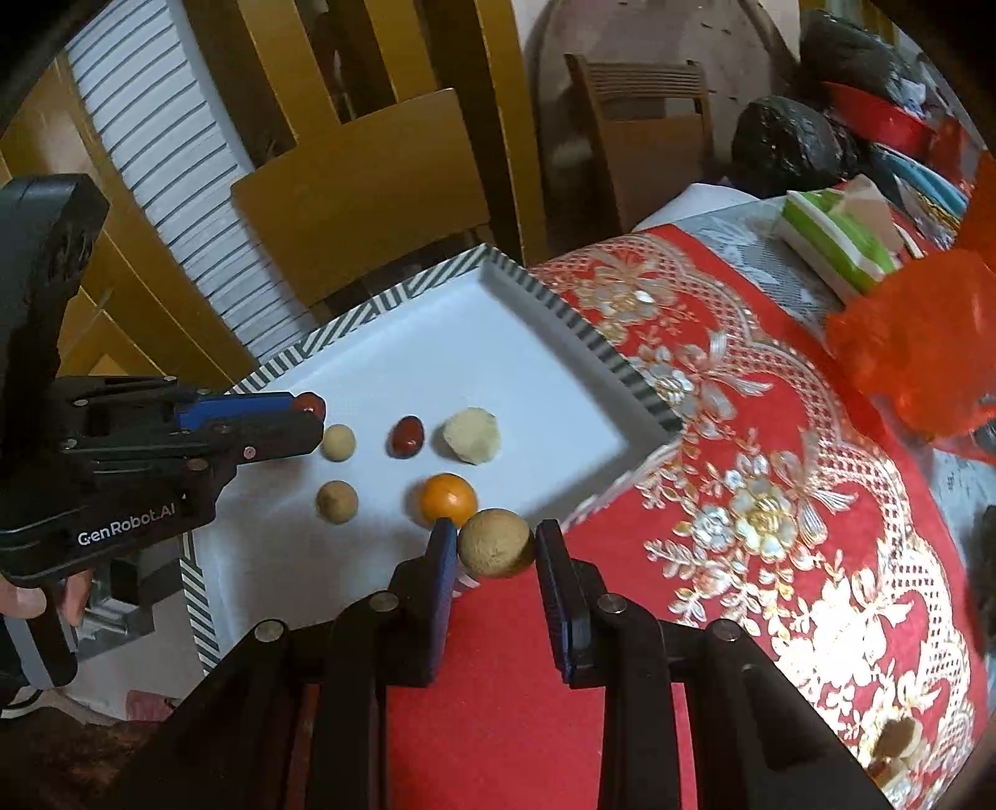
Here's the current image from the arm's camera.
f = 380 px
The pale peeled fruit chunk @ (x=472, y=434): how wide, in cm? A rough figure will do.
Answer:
3
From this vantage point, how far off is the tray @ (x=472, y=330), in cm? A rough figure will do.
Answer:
30
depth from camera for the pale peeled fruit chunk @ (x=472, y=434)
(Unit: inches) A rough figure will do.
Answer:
9
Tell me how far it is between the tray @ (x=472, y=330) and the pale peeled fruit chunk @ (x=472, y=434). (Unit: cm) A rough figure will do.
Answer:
11
